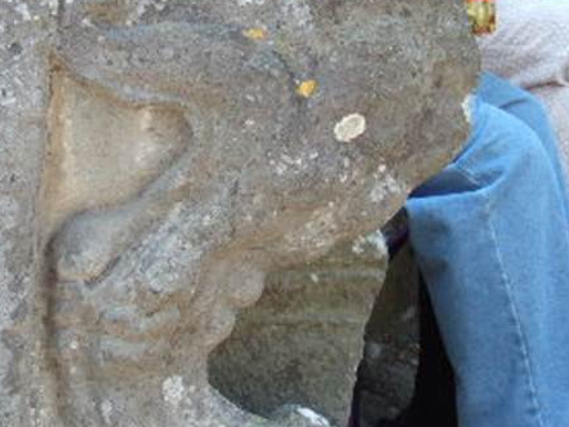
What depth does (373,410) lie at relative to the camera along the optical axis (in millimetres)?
3934

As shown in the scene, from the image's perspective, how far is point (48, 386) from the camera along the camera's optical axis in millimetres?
2680

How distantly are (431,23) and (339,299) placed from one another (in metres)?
0.51

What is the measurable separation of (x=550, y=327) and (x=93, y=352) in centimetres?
84

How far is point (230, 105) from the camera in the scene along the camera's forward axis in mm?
2606

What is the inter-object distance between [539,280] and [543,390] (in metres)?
0.18

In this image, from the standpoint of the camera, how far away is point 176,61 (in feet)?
8.45

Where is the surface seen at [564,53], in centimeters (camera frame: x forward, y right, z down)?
(367, 51, -29)

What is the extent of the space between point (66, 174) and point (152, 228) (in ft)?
0.45

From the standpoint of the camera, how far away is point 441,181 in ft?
10.4

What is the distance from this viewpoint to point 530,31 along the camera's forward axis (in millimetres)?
3676

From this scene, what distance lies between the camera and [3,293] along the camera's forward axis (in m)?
2.58

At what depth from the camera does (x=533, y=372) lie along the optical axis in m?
3.14

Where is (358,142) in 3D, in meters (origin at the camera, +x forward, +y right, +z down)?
(2.68, 0.10, -0.10)

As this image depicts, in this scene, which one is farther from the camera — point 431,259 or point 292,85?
point 431,259

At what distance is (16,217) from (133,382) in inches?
11.4

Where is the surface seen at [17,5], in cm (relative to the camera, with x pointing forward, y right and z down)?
(253, -34, -27)

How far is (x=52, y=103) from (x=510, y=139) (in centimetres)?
85

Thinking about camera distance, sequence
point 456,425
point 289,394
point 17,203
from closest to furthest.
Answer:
point 17,203 → point 289,394 → point 456,425

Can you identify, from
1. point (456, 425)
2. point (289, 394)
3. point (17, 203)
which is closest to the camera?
point (17, 203)

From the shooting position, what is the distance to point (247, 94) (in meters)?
2.61

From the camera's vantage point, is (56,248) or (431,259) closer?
(56,248)
